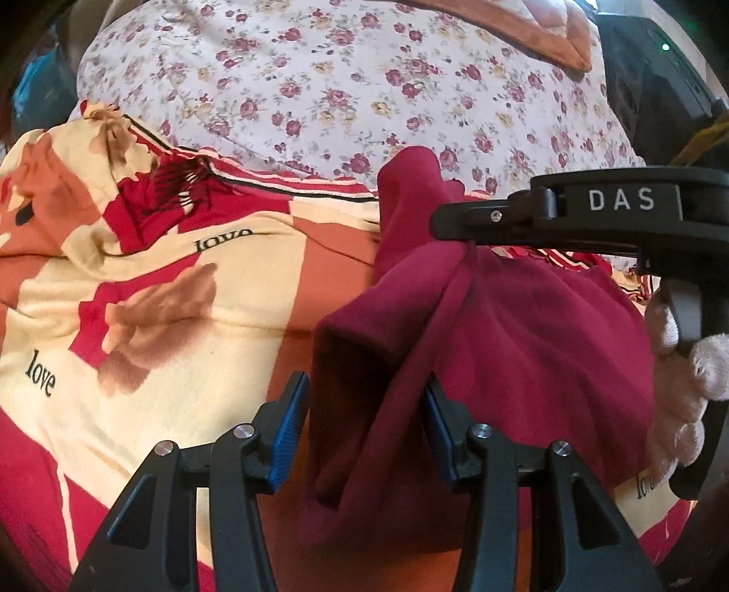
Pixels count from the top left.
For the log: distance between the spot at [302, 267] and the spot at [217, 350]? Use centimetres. 10.0
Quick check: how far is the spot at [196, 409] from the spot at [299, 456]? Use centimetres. 5.8
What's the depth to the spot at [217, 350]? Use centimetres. 14.4
